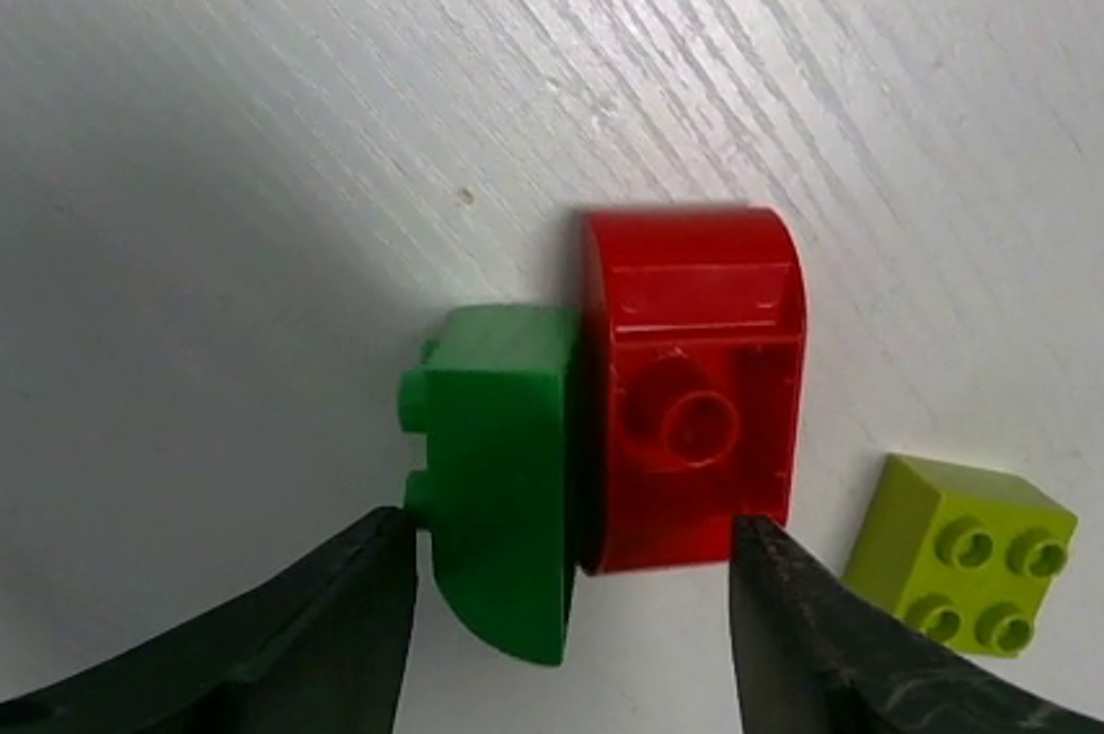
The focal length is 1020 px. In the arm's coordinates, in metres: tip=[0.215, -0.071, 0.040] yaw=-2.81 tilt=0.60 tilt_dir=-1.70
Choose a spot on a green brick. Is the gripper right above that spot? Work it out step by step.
Green brick: at (500, 474)
Going straight down, the gripper lands at: (567, 534)
Offset right in the picture ~ -0.010 m
Offset up in the picture ~ 0.012 m
Picture right, in the arm's axes = (cos(yaw), sin(yaw)) = (cos(-2.81), sin(-2.81)) = (-0.946, -0.326)
Picture up, in the arm's axes = (-sin(yaw), cos(yaw)) = (0.326, -0.946)
Move = offset right * picture right + offset up * picture up = -0.010 * (-0.946, -0.326) + 0.012 * (0.326, -0.946) = (0.013, -0.008) m
New position = tip + move = (0.215, -0.071) + (0.013, -0.008) = (0.228, -0.079) m
Distance to move = sqrt(0.013**2 + (-0.008)**2) = 0.015 m
Lined up (within 0.02 m)? 0.015 < 0.02, so yes
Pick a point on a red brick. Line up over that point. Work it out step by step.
Red brick: at (689, 394)
Going straight down, the gripper lands at: (567, 534)
Offset right in the picture ~ 0.022 m
Offset up in the picture ~ 0.017 m
Picture right, in the arm's axes = (cos(yaw), sin(yaw)) = (cos(-2.81), sin(-2.81)) = (-0.946, -0.326)
Picture up, in the arm's axes = (-sin(yaw), cos(yaw)) = (0.326, -0.946)
Move = offset right * picture right + offset up * picture up = 0.022 * (-0.946, -0.326) + 0.017 * (0.326, -0.946) = (-0.015, -0.023) m
New position = tip + move = (0.215, -0.071) + (-0.015, -0.023) = (0.200, -0.094) m
Distance to move = sqrt((-0.015)**2 + (-0.023)**2) = 0.027 m
Lined up to begin with (within 0.02 m)? 0.027 >= 0.02, so no
